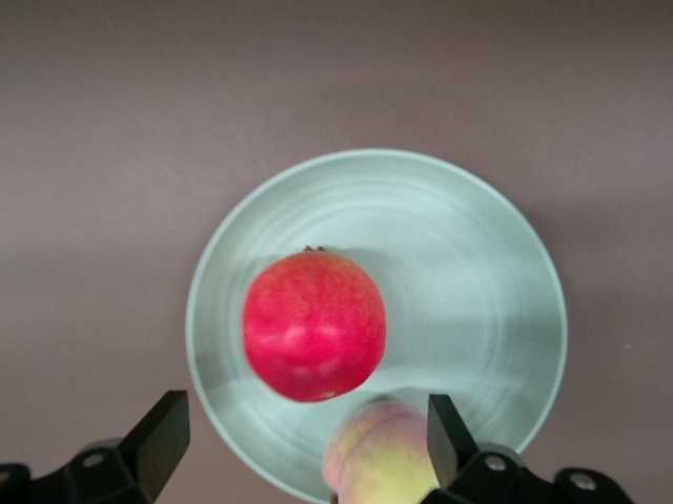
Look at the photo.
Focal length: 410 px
**What is the depth gap between the gripper fingertips and the plate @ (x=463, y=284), along the approach direction only? Use inches. Leave out the unit.**
4.0

**Looking at the image, how far left or right of the fingertips is the plate? Use inches.**
right: 3.6

**Up or down from the gripper's aim in the wrist cam: how far to the red fruit? Use inches.**
up: 0.8

**Estimate how much forward motion is left before the fingertips come level with the red fruit. Use inches. Leave out the unit.**
1.5

**Along the gripper frame's vertical axis, how far is the plate from where the gripper points? Use inches.**
up: 1.1

